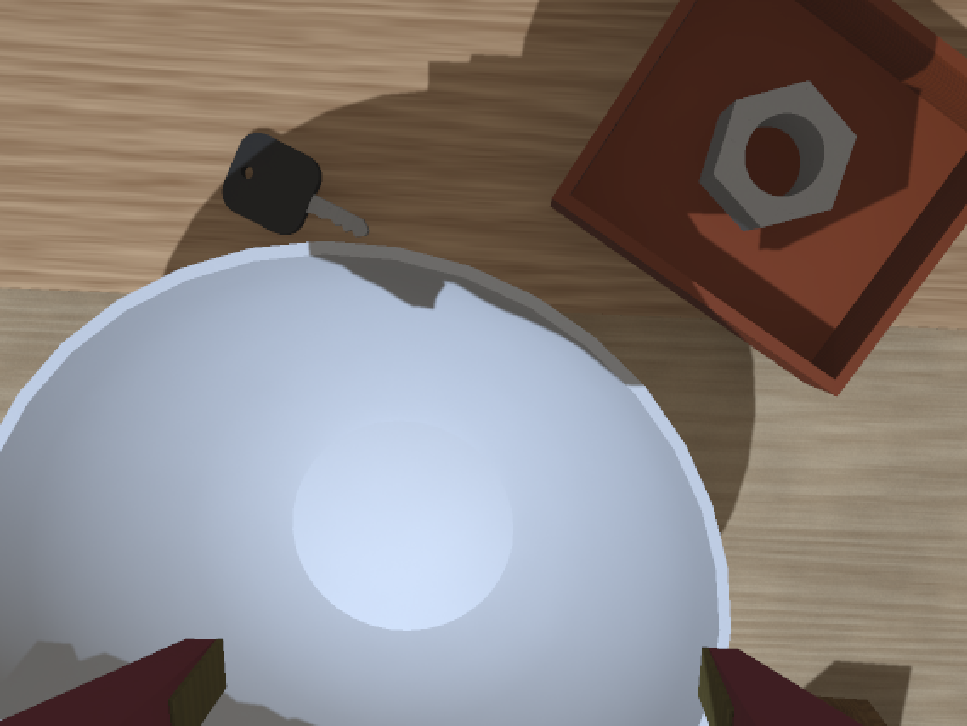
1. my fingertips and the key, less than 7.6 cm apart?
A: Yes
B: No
B
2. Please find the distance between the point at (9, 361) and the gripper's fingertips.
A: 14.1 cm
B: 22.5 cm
B
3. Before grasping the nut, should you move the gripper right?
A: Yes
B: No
A
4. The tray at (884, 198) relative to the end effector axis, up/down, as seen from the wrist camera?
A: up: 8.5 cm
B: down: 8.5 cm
A
